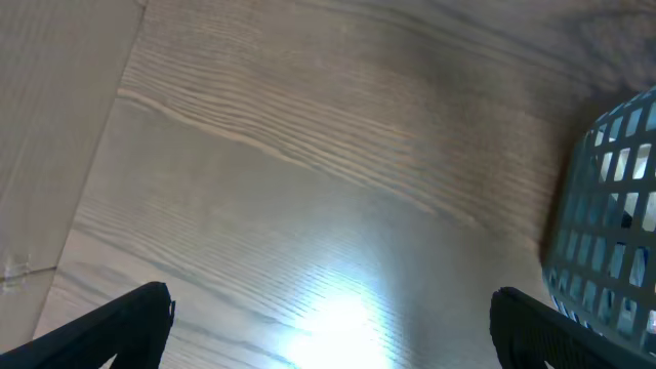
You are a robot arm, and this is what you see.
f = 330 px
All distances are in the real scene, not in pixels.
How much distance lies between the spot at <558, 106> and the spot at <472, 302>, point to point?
9.7 inches
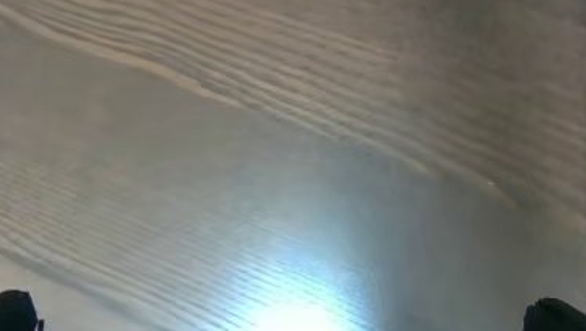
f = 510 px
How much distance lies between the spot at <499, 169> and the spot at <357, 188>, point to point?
4.3 inches
